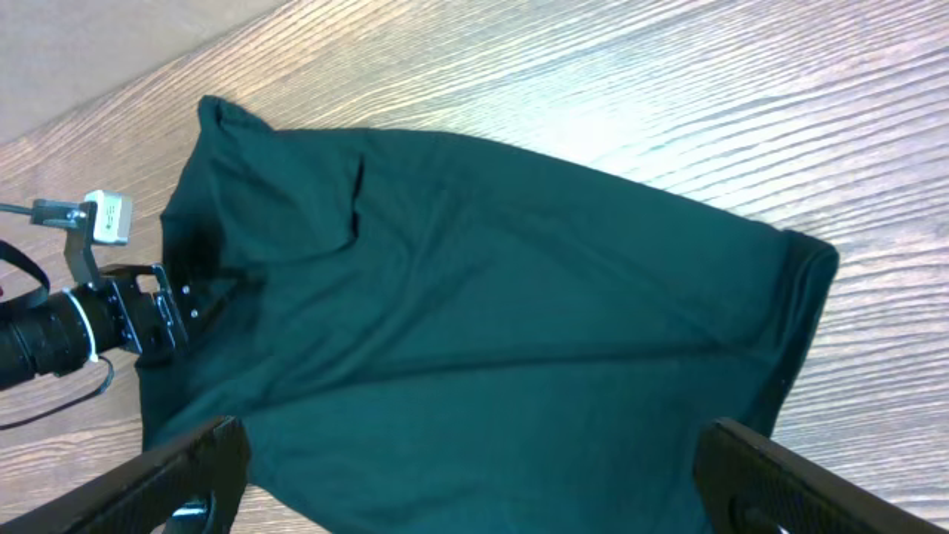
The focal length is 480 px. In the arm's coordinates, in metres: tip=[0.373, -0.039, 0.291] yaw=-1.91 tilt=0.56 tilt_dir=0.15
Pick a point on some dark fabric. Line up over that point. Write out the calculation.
Dark fabric: pixel (506, 316)
Spot straight below the gripper: (579, 331)
Error right in the image: about -0.060 m
Error up in the image: about 0.011 m
Image right, in the arm's axes = (cos(yaw), sin(yaw)) = (cos(-1.91), sin(-1.91)) = (-0.333, -0.943)
Image up, in the arm's axes = (-sin(yaw), cos(yaw)) = (0.943, -0.333)
Move = error right * image right + error up * image up = -0.060 * (-0.333, -0.943) + 0.011 * (0.943, -0.333) = (0.030, 0.053) m
Goal = tip + move = (0.373, -0.039) + (0.030, 0.053) = (0.403, 0.014) m
Distance to move = sqrt(0.030^2 + 0.053^2) = 0.061 m
Already lined up (within 0.02 m)? 0.061 >= 0.02, so no
